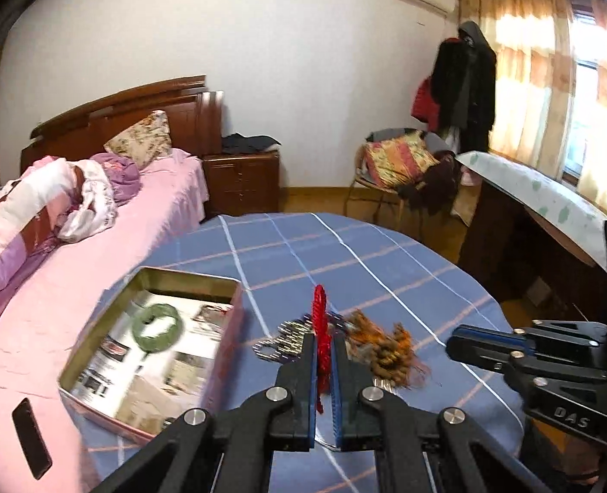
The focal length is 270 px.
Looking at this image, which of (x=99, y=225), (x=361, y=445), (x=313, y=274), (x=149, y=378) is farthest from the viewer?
(x=99, y=225)

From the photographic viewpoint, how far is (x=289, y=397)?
72mm

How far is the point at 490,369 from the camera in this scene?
0.361ft

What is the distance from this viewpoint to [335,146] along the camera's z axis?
215.0 cm

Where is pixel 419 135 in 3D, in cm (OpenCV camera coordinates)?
(73.5, -73.6, 149.6)

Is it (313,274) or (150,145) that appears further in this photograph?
(150,145)

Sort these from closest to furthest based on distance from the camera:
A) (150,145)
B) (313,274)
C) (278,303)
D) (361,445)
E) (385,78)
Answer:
(361,445), (278,303), (313,274), (150,145), (385,78)

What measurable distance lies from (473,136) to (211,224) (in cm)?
190.4

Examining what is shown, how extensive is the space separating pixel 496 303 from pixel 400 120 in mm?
2254

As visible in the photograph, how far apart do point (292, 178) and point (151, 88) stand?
4.641 feet

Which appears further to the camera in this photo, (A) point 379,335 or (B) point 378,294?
(B) point 378,294

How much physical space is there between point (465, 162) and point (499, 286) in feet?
2.202

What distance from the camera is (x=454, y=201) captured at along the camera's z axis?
215.5 centimetres

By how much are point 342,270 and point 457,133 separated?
71.17 inches

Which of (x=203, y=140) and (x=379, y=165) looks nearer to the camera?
(x=379, y=165)

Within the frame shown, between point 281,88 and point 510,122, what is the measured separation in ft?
5.827

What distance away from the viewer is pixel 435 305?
0.327 m

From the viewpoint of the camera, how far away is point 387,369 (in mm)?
236

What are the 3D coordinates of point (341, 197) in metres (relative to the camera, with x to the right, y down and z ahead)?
(0.332, -0.434, 2.310)

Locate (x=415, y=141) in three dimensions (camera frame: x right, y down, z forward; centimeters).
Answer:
(68.8, -67.8, 148.0)

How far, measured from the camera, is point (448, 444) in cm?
4.6

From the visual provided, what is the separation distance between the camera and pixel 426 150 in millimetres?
1440

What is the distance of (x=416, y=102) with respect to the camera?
1.728 m
